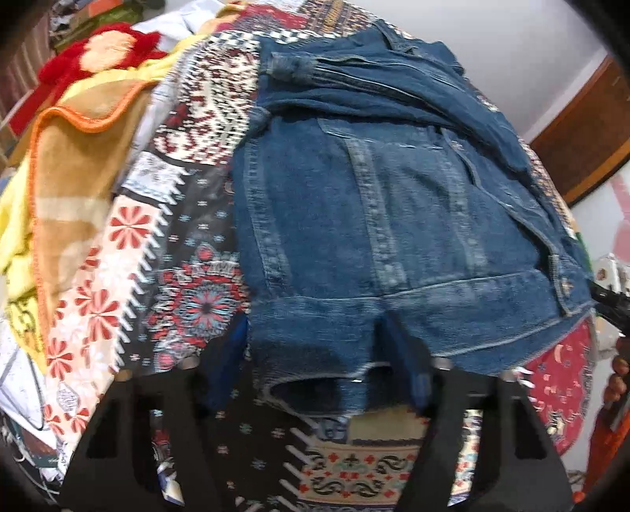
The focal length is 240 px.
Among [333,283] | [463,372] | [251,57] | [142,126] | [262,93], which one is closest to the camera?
[463,372]

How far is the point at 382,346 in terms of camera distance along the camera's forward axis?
0.099 meters

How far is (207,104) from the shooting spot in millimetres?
217

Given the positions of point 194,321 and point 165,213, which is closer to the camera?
point 194,321

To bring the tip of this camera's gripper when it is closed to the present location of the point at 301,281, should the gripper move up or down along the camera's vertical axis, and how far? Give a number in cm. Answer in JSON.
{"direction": "up", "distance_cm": 2.1}

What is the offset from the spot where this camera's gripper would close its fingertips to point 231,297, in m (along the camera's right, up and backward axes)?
(-0.059, 0.004, -0.031)

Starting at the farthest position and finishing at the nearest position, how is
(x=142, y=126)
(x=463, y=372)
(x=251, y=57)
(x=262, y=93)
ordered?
(x=251, y=57) → (x=262, y=93) → (x=142, y=126) → (x=463, y=372)

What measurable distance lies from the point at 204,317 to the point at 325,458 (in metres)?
0.116

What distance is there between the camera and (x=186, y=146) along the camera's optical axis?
0.656ft

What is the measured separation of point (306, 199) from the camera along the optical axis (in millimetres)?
145

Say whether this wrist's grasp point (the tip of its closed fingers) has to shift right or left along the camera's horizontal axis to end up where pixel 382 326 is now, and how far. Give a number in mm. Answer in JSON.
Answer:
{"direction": "right", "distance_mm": 30}

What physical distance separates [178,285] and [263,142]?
0.131m

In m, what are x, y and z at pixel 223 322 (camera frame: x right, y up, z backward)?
(-0.063, -0.047, -0.150)

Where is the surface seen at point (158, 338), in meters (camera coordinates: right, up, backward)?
(-0.110, -0.059, -0.135)

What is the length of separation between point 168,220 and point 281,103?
0.148 metres

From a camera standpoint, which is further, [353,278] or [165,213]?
[165,213]

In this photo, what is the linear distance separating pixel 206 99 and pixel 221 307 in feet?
0.758

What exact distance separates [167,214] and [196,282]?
68mm

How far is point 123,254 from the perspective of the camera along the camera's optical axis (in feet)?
0.490

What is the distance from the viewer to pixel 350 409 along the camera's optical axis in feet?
0.303

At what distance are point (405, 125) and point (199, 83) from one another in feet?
0.791

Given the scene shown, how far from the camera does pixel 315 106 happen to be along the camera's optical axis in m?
0.197

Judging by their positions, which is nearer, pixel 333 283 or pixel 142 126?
pixel 333 283

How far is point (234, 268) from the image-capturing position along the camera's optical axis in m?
0.174

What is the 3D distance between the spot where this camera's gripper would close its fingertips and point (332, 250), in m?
0.038

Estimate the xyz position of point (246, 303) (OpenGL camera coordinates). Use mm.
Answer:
(-49, -35, -163)

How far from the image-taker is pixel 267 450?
0.291ft
